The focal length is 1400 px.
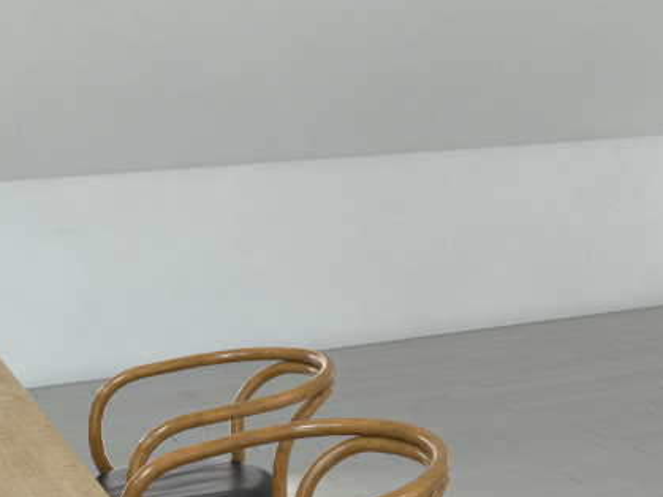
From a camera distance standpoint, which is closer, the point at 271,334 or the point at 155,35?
the point at 155,35

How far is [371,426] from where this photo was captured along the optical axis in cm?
258

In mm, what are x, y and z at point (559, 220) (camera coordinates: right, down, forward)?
(1168, -141, 7134)

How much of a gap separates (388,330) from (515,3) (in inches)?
71.0

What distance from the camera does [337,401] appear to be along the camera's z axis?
5.74 m

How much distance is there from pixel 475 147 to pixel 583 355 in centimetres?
122

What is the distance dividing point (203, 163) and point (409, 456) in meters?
4.04

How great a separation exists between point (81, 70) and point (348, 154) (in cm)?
154

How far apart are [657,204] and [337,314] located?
1872 mm

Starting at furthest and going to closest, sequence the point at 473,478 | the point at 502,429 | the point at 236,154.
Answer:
1. the point at 236,154
2. the point at 502,429
3. the point at 473,478

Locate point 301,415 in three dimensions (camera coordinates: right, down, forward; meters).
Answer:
(-0.06, 0.34, 2.95)

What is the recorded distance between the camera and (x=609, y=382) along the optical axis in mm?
5794

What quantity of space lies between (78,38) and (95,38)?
7 centimetres

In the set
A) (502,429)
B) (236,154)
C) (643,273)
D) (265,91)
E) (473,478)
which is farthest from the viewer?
(643,273)

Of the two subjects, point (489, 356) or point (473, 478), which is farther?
point (489, 356)

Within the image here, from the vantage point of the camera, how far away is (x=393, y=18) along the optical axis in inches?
227

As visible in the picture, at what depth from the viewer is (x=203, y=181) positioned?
6.45m

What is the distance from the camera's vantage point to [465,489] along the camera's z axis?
450cm

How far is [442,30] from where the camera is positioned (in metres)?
5.94

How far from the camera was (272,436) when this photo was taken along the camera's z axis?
2.62 metres

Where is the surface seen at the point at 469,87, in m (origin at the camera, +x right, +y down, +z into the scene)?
(0.63, -0.74, 6.40)

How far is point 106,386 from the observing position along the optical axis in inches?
128

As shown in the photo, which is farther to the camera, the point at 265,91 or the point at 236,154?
the point at 236,154
